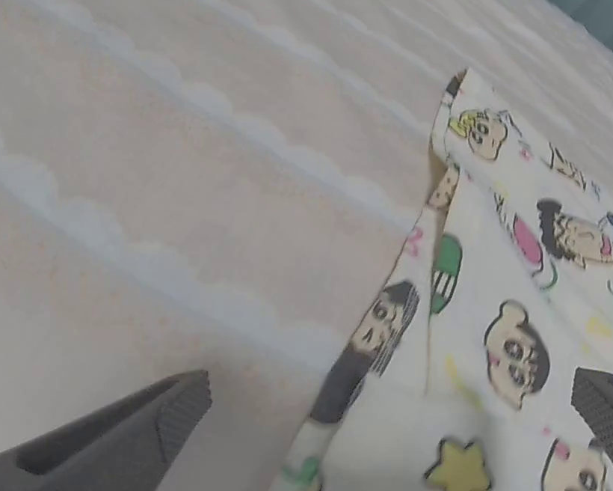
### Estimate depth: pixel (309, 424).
4.6 inches

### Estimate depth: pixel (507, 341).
6.1 inches

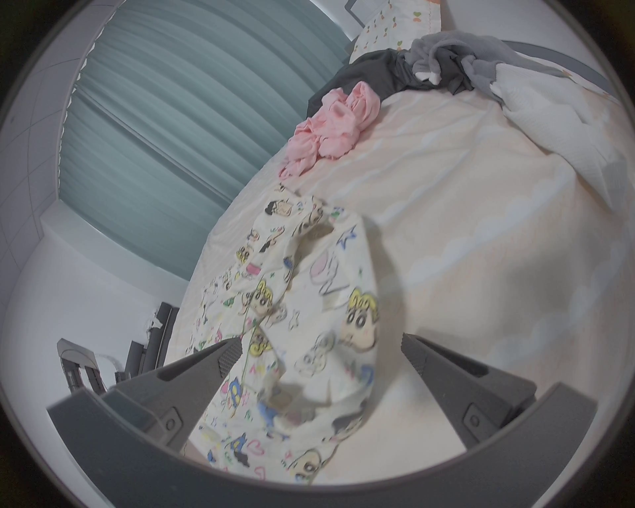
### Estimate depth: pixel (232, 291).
12.3 inches

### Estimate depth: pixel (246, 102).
38.0 inches

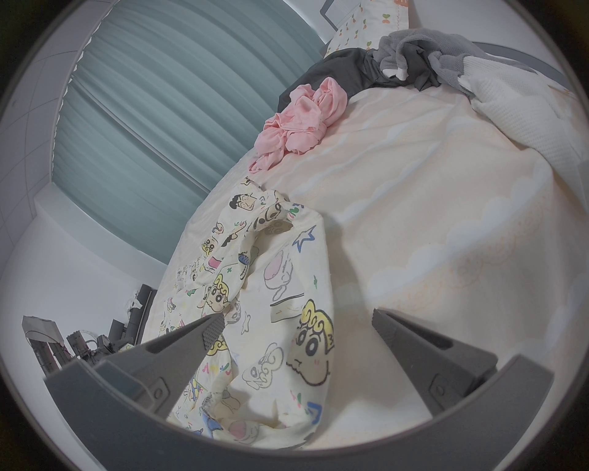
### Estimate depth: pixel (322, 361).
2.5 inches

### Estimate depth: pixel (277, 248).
6.5 inches

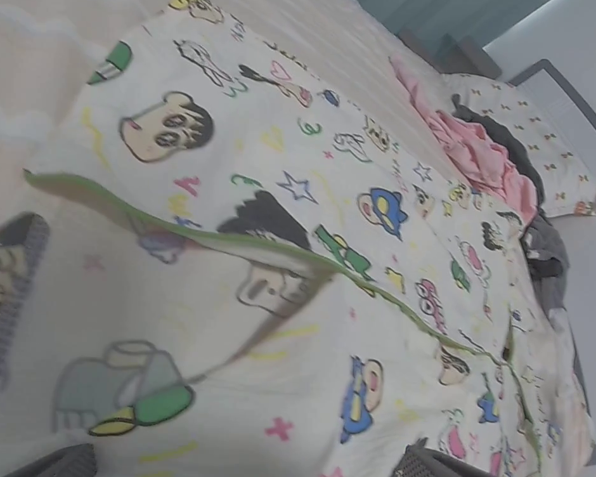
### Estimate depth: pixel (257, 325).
5.1 inches

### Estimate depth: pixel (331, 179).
9.1 inches

